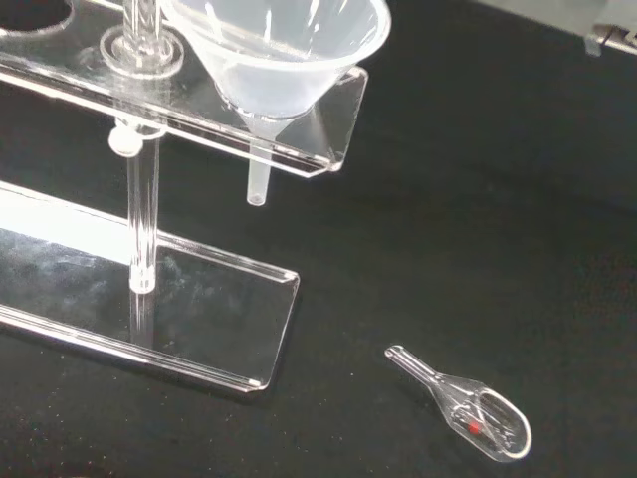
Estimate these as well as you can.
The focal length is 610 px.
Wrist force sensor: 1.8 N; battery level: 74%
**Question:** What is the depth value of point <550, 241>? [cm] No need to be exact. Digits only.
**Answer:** 54

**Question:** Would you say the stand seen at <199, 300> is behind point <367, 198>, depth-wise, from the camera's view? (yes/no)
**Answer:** no

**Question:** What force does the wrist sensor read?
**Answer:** 1.8 N

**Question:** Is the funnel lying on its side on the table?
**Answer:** No, the funnel is sitting upright in a clear stand.

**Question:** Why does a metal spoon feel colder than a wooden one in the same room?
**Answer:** Metal conducts heat away from your hand faster than wood does.

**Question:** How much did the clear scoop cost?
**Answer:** The photo can't show that.

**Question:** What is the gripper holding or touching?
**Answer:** The gripper can't be seen holding or touching anything.

